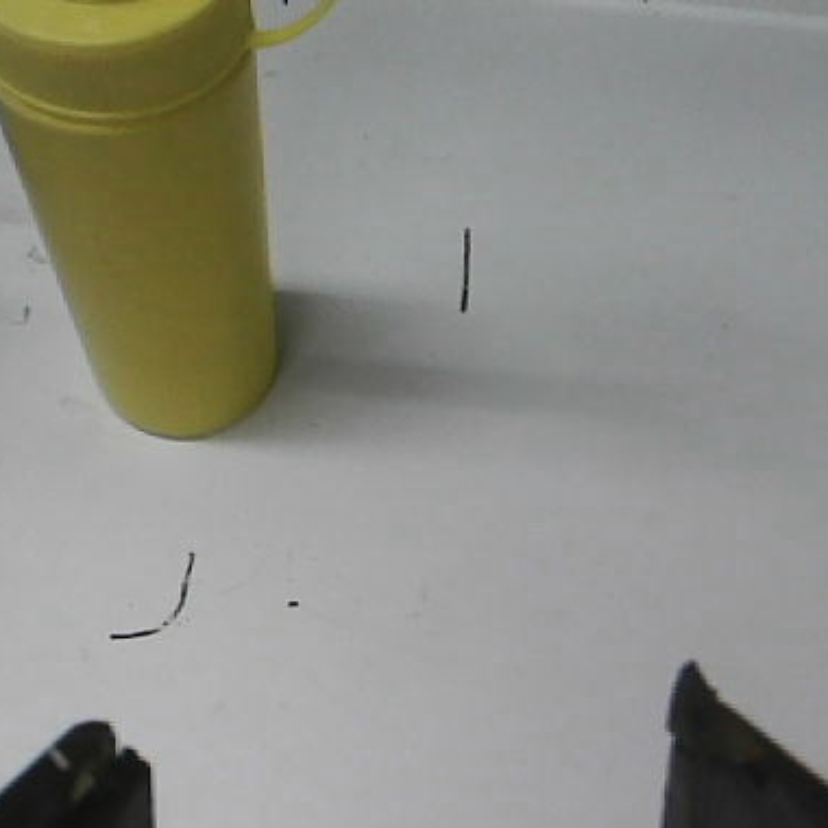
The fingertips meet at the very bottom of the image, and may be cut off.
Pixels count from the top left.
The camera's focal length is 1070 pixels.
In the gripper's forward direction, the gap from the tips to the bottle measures 14.5 cm.
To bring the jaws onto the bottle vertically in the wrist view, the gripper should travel 7.0 cm up.
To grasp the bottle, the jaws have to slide left.
